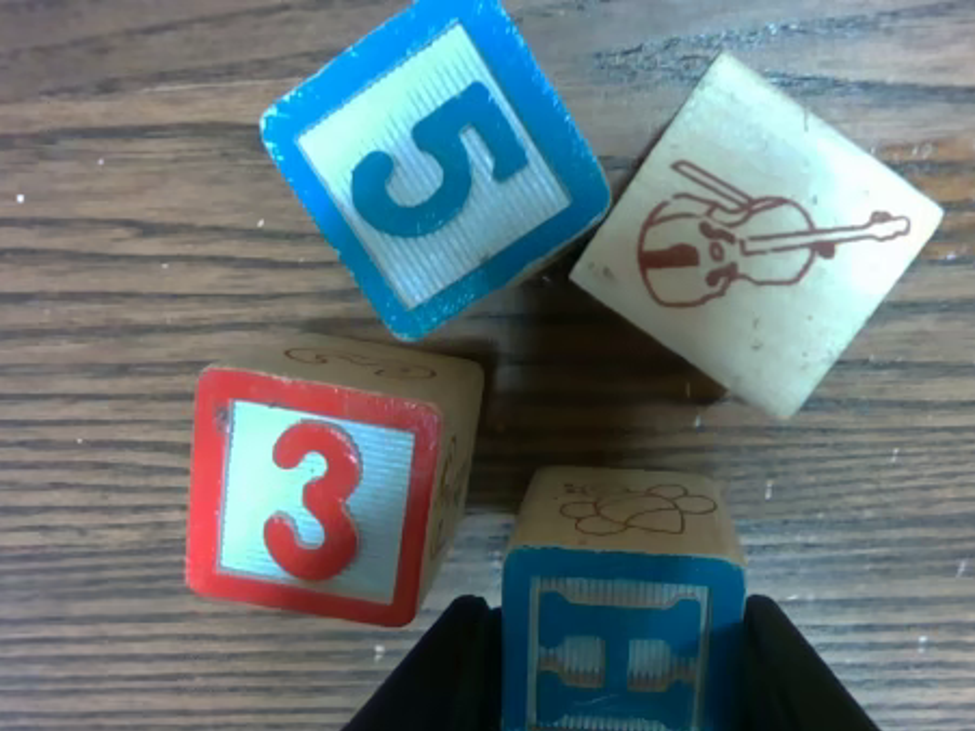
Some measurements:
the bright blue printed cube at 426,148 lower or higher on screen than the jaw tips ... Higher
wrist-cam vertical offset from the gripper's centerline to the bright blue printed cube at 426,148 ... Up 0.062 m
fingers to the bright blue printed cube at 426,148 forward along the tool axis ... 0.009 m
